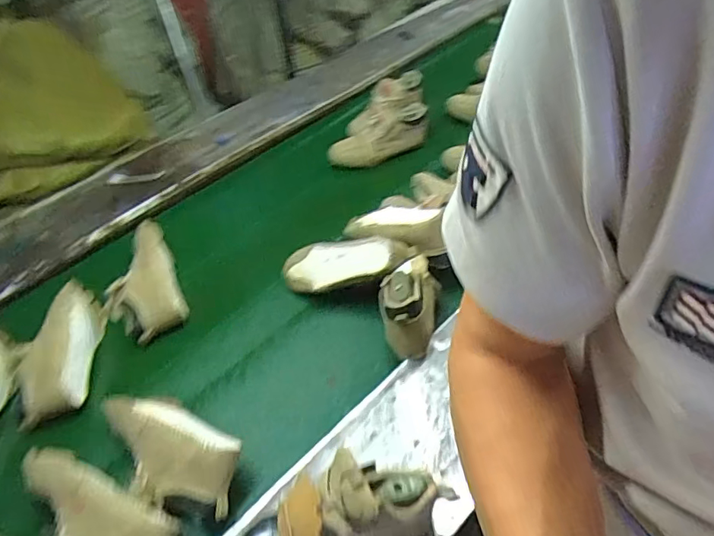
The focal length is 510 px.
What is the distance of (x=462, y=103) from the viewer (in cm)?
148.4

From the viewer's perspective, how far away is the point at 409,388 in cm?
85.1

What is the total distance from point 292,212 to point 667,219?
4.094 feet

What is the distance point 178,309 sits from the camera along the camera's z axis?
3.438 ft

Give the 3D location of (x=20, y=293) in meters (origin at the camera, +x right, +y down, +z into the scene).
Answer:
(-0.735, 0.056, 1.107)

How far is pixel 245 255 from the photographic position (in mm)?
1347

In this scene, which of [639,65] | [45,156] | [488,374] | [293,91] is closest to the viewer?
[639,65]

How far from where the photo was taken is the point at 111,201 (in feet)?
4.278

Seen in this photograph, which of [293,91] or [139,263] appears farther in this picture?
[293,91]

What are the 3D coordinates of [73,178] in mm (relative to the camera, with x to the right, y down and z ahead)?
(-1049, -332, 1870)

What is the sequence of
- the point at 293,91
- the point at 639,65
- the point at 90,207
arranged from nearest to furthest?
1. the point at 639,65
2. the point at 90,207
3. the point at 293,91

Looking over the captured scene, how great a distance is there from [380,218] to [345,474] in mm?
589

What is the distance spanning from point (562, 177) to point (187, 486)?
28.07 inches

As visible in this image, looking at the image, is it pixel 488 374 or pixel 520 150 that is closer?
pixel 520 150

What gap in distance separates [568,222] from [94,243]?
1.207m

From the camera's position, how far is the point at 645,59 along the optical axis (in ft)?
0.545

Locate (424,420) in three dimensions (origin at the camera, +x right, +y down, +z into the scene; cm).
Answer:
(10.7, 24.0, 82.2)

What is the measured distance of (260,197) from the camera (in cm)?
138.1

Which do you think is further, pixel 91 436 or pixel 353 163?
pixel 353 163

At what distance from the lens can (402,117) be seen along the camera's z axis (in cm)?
133.5

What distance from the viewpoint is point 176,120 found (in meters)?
2.238

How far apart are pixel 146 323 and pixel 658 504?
930mm

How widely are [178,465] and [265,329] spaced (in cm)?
34.6
